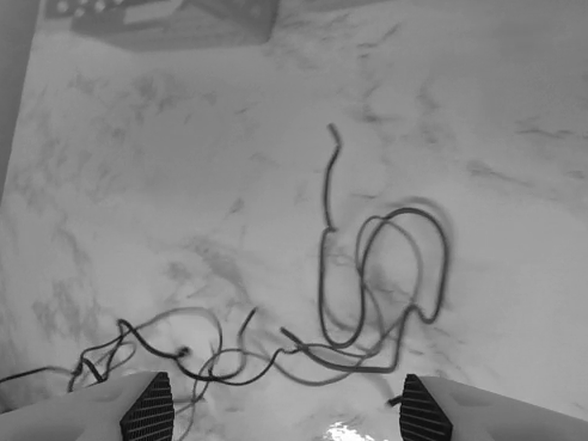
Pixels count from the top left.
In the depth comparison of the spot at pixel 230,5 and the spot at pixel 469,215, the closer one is the spot at pixel 469,215.
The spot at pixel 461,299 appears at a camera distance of 233 mm.
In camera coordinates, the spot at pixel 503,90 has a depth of 231 mm.
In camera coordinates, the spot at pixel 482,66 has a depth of 239 mm.
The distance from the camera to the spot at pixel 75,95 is 526 mm.
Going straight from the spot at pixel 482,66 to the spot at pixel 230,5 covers 161 mm.
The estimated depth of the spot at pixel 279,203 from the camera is 315 mm.
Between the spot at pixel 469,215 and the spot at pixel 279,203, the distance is 126 mm.
